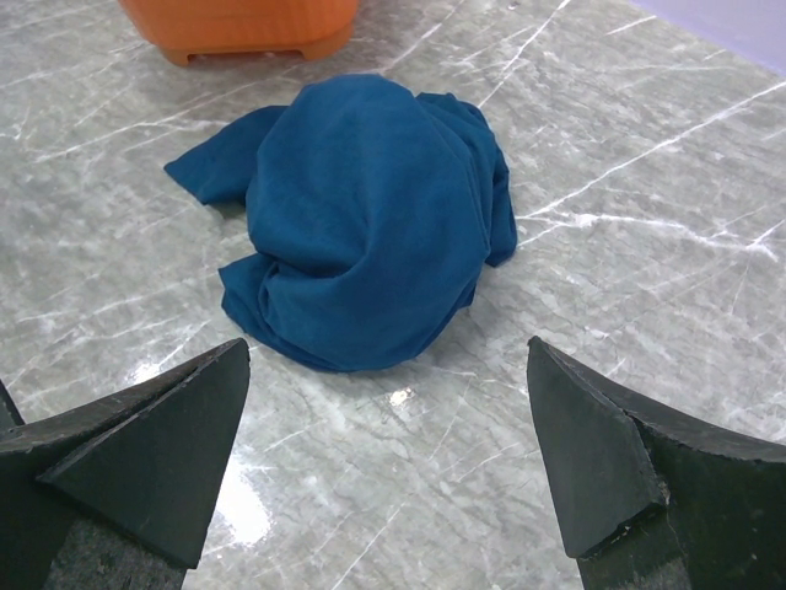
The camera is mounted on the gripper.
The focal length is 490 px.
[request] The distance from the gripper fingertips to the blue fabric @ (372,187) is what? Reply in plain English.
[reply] The distance separating the blue fabric from the fingertips is 15.7 centimetres.
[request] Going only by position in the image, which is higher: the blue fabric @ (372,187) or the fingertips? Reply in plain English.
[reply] The blue fabric @ (372,187) is higher in the image.
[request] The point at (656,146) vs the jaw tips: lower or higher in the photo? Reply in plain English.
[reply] In the photo, the point at (656,146) appears higher than the jaw tips.
